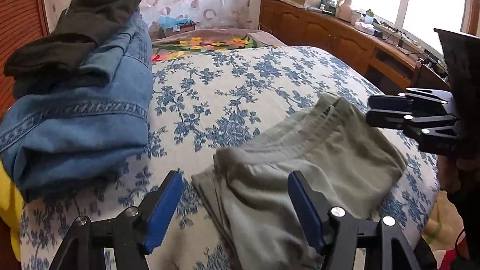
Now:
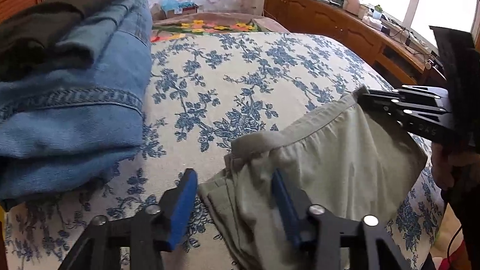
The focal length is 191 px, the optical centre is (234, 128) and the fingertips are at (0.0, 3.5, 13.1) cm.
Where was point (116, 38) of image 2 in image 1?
[124, 62]
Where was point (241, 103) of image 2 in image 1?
[229, 112]
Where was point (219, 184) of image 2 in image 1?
[208, 175]
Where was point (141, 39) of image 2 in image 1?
[144, 62]
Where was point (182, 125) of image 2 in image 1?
[180, 131]
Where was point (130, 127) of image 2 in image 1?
[139, 131]
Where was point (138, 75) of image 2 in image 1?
[143, 92]
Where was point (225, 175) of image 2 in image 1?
[213, 170]
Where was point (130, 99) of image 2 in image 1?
[138, 110]
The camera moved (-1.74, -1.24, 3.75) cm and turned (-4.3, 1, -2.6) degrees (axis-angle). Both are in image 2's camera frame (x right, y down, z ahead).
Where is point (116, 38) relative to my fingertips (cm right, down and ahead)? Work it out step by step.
In image 1: (124, 62)
Lens distortion: too large to triangulate
Depth by eye: about 12.4 cm
Right of the camera: about -9.9 cm
Down from the camera: about -7.5 cm
Offset = (right, down, depth) - fingertips = (-9.9, -7.5, 12.4) - (0.0, 3.5, 13.1) = (-9.9, -11.0, -0.7) cm
Is that point where the fingertips would close? no
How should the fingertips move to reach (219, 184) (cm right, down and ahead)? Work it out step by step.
In image 1: (208, 175)
Lens distortion: small
Corrected for the turn = (208, 175) rotated by (4.3, -1, 2.6) degrees = (203, 159)
Shift in y = 159 - 184 = -25 px
Pixels from centre = 159 - 128 = 31 px
Depth = (focal length * move down - pixels from centre * move ahead) / shift = (191 * (-1.24) - 31 * 3.75) / (-25) = (-236.84 - 116.25) / (-25) = -353.09 / (-25) = 14.1 cm
Right of the camera: about -1.2 cm
Down from the camera: about 4.3 cm
Offset = (right, down, depth) - fingertips = (-1.2, 4.3, 14.1) - (0.0, 3.5, 13.1) = (-1.2, 0.8, 1.0) cm
Is that point where the fingertips would close? maybe
